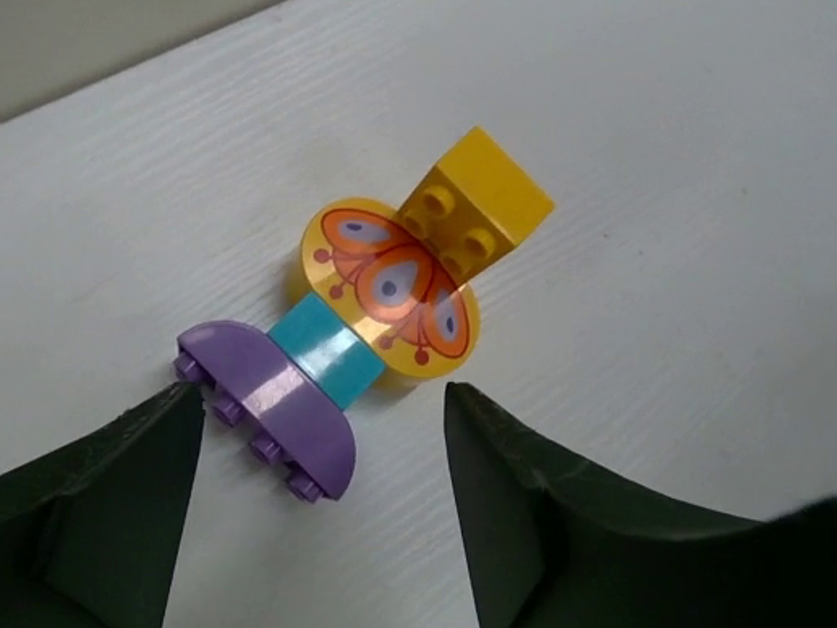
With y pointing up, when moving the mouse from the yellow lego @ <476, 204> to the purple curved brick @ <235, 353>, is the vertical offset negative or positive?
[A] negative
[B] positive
[A] negative
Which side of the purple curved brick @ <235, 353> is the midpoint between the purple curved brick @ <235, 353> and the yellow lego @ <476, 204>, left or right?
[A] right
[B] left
[A] right
